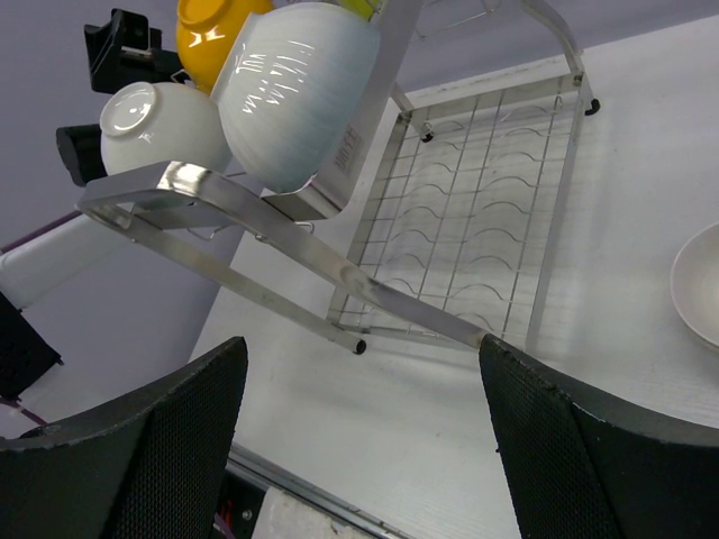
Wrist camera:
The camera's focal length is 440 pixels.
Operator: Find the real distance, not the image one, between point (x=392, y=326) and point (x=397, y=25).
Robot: 15.3 inches.
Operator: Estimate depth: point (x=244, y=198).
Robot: 10.2 inches.
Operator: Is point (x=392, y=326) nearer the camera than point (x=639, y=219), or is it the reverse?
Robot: Point (x=639, y=219).
